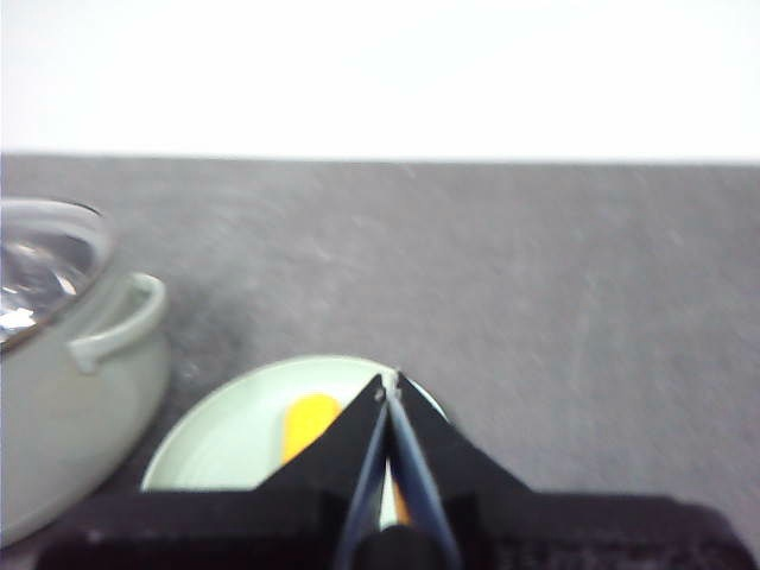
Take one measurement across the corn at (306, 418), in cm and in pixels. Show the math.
Real span ≈ 4.6 cm
Edges: (281, 444), (330, 395)
Span in pixels = √((330 - 281)² + (444 - 395)²) = 69 px
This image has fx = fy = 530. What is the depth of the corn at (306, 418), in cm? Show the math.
Depth = focal length × real span / span in pixels = 530 × 4.6 / 69 = 35.3 cm
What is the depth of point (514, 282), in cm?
53.5
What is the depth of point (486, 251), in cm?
58.8
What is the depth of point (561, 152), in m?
0.763
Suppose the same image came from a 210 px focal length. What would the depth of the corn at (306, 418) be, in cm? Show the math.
Depth = focal length × real span / span in pixels = 210 × 4.6 / 69 = 14.0 cm
